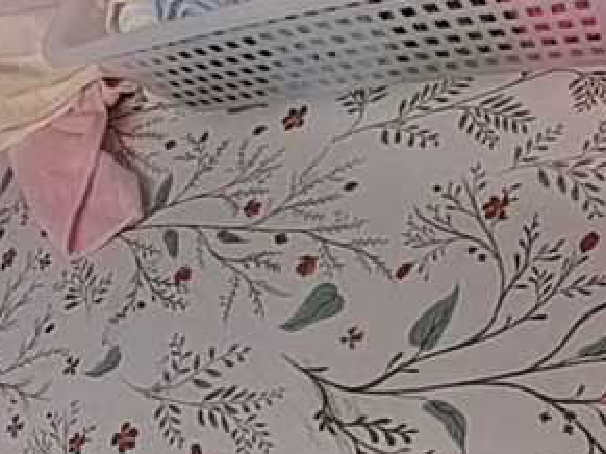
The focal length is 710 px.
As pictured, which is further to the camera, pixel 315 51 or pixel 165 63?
pixel 165 63

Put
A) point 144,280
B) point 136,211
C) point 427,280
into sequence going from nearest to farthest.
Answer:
point 427,280
point 144,280
point 136,211

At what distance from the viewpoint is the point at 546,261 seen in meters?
0.287

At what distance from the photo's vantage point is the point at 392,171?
35.2 cm

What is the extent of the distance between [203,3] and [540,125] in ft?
0.568

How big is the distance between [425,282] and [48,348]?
238mm

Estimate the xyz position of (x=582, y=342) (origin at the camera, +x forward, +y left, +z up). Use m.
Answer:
(0.262, -0.109, -0.046)

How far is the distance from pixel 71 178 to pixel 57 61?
11.0cm

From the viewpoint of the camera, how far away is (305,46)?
337 millimetres

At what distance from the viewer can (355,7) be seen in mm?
294

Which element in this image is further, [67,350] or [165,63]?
[67,350]

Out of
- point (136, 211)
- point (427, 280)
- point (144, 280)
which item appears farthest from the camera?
point (136, 211)

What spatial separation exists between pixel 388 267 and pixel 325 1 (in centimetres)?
12.4

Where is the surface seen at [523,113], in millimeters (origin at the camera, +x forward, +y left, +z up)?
(331, -107, 55)

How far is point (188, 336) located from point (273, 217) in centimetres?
7.7

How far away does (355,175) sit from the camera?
363 millimetres

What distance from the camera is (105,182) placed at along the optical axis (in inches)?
17.68

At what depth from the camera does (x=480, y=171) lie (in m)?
0.327

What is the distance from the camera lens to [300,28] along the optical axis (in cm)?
31.9

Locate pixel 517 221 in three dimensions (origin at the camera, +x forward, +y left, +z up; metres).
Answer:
(0.303, -0.094, 0.002)

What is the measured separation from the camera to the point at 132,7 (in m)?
0.382

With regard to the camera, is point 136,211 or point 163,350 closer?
point 163,350

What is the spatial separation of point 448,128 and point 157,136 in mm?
206
